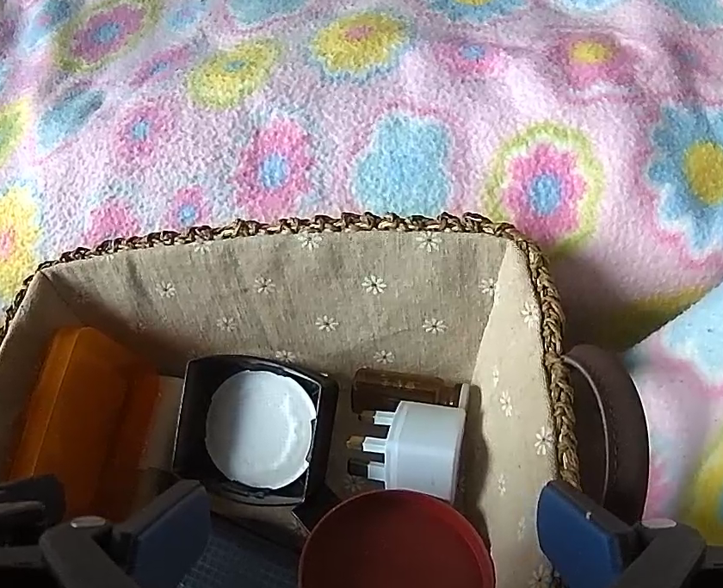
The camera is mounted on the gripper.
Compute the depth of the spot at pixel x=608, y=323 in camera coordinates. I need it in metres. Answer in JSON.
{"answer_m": 0.24}
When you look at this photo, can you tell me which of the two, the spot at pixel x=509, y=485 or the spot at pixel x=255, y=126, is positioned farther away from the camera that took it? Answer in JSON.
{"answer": "spot at pixel x=255, y=126"}
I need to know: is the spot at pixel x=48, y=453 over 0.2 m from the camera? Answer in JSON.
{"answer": true}
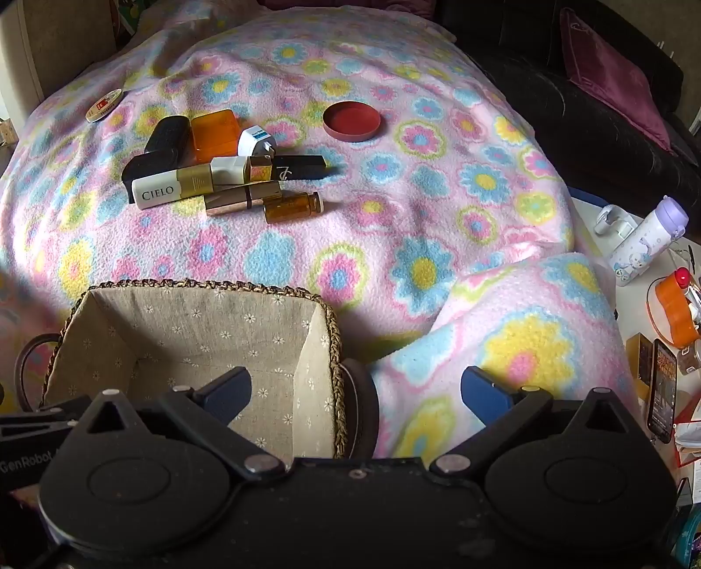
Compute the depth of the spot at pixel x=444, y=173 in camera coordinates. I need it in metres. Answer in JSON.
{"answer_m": 0.36}
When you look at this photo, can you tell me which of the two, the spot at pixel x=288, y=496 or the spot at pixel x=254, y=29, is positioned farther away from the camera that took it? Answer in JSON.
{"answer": "spot at pixel x=254, y=29"}
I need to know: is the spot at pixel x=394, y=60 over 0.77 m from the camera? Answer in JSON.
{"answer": false}
